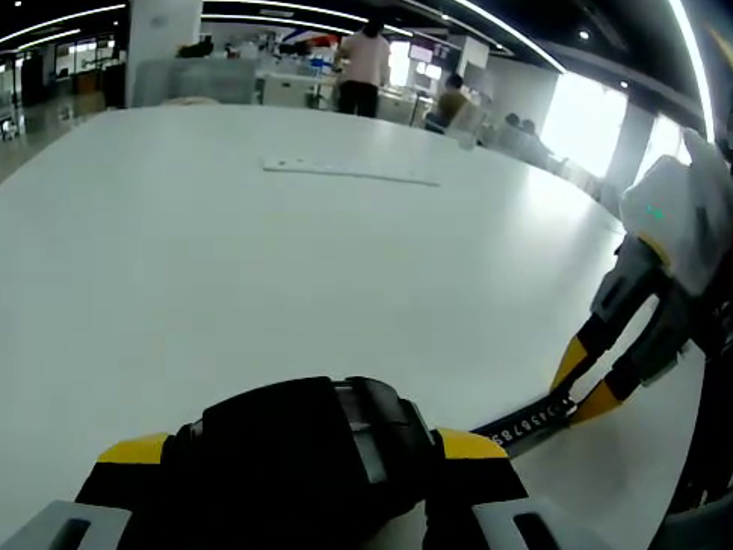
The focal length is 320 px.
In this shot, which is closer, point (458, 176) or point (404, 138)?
point (458, 176)

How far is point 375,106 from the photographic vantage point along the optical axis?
2.794m

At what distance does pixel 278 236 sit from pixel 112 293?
155 millimetres

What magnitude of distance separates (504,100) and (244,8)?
5266 millimetres

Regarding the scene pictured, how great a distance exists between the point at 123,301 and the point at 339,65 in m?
3.147

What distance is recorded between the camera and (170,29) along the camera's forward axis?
3.294 metres

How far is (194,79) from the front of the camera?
0.833 metres

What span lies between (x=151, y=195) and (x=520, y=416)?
0.397 m

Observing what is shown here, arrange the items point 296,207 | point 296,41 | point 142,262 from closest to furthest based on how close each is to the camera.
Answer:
point 142,262
point 296,207
point 296,41

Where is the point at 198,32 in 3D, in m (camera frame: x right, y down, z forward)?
(-2.534, -4.026, 3.601)

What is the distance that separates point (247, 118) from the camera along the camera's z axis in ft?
2.178

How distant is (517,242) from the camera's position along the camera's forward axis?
44.1 centimetres

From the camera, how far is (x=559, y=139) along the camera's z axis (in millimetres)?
4461

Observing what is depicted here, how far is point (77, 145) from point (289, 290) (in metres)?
0.555

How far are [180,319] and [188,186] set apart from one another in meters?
0.215

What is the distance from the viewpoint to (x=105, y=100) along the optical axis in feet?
10.989

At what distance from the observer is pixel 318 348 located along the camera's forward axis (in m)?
0.196

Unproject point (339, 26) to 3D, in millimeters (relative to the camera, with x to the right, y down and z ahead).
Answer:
(-316, -4780, 4831)

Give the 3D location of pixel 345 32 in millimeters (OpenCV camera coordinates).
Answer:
(-210, -4650, 4896)

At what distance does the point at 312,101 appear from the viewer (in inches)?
112.04

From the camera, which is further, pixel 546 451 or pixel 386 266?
pixel 386 266

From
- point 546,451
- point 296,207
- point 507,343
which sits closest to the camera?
point 546,451

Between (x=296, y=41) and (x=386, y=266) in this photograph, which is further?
(x=296, y=41)
